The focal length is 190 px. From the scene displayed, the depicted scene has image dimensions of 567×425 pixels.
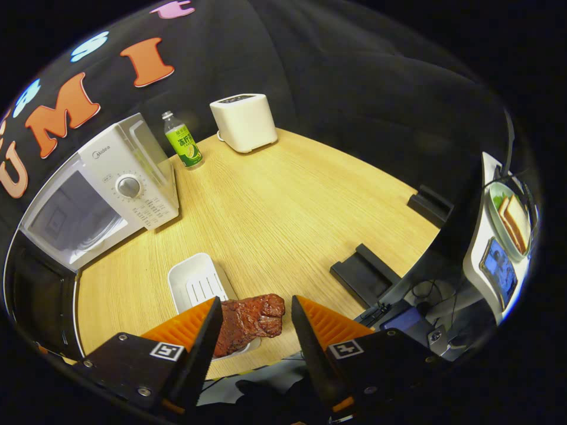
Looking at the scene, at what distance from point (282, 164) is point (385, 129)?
18.11 inches

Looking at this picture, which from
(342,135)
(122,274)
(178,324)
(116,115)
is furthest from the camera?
(342,135)

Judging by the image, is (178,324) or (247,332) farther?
(247,332)

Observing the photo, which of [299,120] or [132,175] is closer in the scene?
[132,175]

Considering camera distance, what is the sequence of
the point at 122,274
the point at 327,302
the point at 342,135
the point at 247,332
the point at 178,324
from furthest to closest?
the point at 342,135
the point at 122,274
the point at 327,302
the point at 247,332
the point at 178,324

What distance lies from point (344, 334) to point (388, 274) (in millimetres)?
152

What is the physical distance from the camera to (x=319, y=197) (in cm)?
32.5

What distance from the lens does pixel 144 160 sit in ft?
0.82

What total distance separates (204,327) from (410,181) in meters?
0.78

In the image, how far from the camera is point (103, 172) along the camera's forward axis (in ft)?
0.63

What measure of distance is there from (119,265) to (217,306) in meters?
0.36

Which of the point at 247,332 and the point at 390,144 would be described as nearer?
the point at 247,332

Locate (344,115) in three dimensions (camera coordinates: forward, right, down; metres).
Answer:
(0.628, 0.256, -0.431)

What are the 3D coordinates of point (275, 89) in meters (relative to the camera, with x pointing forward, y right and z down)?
(0.669, -0.007, -0.619)

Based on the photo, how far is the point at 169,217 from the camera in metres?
0.33

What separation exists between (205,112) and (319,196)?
0.63m

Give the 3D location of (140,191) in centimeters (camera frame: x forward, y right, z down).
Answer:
(25.9, -24.7, -4.5)

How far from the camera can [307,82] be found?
1.996 ft

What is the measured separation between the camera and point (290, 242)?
0.892 feet

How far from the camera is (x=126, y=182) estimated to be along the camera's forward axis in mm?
229

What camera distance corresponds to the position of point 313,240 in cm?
26.8

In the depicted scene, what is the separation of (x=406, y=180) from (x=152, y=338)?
813 mm

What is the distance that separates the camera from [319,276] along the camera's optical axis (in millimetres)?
229
